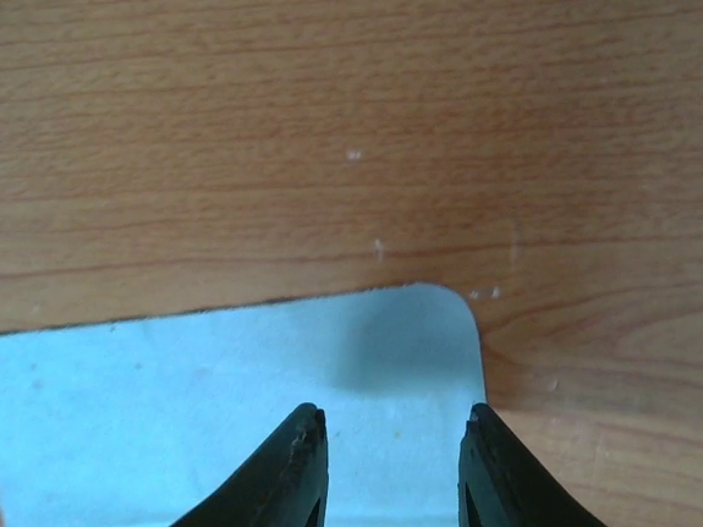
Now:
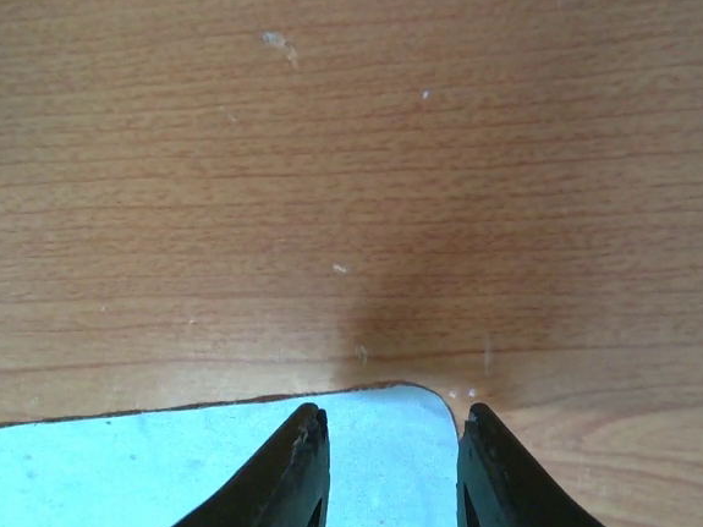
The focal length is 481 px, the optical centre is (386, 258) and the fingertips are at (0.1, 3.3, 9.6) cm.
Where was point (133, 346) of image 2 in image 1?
[136, 247]
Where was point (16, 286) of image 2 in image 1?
[13, 183]
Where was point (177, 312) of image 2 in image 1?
[181, 207]
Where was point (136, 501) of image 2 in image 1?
[142, 413]
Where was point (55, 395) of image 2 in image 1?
[58, 301]
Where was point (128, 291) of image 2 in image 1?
[130, 186]
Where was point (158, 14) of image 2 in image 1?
out of view
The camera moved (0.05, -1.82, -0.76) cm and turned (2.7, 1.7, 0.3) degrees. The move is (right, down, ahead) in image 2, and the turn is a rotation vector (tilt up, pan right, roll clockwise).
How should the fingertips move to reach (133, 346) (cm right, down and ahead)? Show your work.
Same point in image 1: (136, 247)
Lens distortion: small
With the camera's turn undone = (136, 247) rotated by (-2.7, -1.7, -0.3) degrees = (118, 271)
Parallax in y = 271 - 346 = -75 px
Pixels from centre = 271 - 258 = 13 px
Depth = (focal length × move down - pixels from centre × move ahead) / parallax = (481 × (-1.82) - 13 × (-0.76)) / (-75) = (-875.42 - (-9.88)) / (-75) = -865.54 / (-75) = 11.5 cm
Right of the camera = (x - centre x) × depth / focal length = (133 - 386) × 11.5 / 481 = -6.0 cm
Down from the camera = (y - centre y) × depth / focal length = (346 - 258) × 11.5 / 481 = 2.1 cm
Offset = (right, down, depth) - fingertips = (-6.0, 2.1, 11.5) - (0.1, 3.3, 9.6) = (-6.1, -1.2, 1.9) cm
If I closed now, would that point be between the fingertips? no
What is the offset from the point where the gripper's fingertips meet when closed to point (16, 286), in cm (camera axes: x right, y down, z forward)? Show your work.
Same point in image 1: (13, 183)
Lens distortion: small
With the camera's turn undone = (13, 183) rotated by (-2.7, -1.7, -0.3) degrees = (-8, 207)
Parallax in y = 207 - 286 = -79 px
Pixels from centre = 207 - 258 = -51 px
Depth = (focal length × move down - pixels from centre × move ahead) / parallax = (481 × (-1.82) - (-51) × (-0.76)) / (-79) = (-875.42 - 38.76) / (-79) = -914.18 / (-79) = 11.6 cm
Right of the camera ≈ -9.1 cm
Down from the camera ≈ 0.7 cm
Offset = (right, down, depth) - fingertips = (-9.1, 0.7, 11.6) - (0.1, 3.3, 9.6) = (-9.2, -2.6, 2.0) cm
If I closed now, would that point be between the fingertips? no
